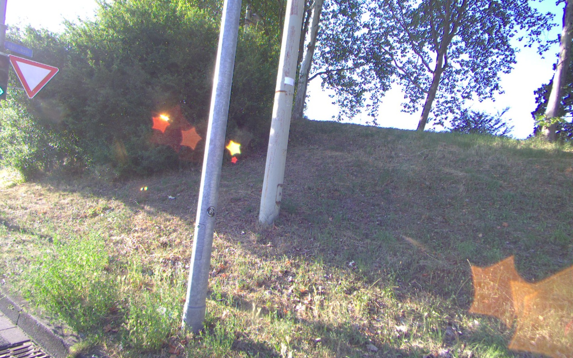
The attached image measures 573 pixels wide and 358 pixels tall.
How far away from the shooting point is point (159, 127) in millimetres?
9290

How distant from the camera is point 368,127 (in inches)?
500

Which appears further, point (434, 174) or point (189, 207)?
point (434, 174)

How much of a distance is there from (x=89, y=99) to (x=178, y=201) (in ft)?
14.6

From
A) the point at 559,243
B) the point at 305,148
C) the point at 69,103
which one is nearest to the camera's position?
the point at 559,243

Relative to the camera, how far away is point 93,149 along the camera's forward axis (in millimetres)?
8569

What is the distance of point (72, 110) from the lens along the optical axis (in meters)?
9.07

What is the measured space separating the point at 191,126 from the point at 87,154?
278 cm

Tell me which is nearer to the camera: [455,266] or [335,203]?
[455,266]

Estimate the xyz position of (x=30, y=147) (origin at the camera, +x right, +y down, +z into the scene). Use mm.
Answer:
(-7878, -945, 9702)

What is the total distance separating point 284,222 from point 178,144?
4871 mm

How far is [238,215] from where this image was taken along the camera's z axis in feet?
19.5

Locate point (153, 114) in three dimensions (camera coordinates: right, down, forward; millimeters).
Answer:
(-3698, -1739, 8851)

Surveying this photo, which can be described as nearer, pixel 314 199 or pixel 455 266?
pixel 455 266

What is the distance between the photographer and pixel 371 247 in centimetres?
481

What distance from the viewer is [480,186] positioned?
7.25m

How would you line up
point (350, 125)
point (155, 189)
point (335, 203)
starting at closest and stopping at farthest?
1. point (335, 203)
2. point (155, 189)
3. point (350, 125)

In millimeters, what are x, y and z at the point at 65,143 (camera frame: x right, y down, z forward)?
(-6169, -957, 8792)

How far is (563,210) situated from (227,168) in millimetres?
7559

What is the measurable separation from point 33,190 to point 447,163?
11.3 metres

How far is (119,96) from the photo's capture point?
27.0 feet

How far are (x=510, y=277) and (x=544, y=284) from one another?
1.11 ft

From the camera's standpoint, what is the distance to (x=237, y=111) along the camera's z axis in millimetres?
10224
